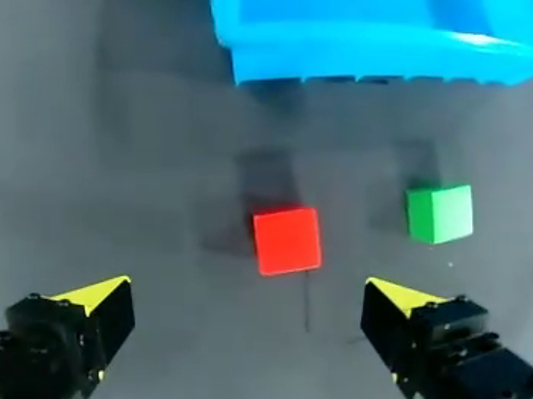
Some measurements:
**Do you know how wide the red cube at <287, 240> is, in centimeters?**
3 centimeters

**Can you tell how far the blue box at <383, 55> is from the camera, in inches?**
5 inches

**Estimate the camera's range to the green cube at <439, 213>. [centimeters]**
15 centimeters

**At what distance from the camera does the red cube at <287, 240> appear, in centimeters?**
15 centimeters

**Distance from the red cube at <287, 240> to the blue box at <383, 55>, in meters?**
0.10 meters

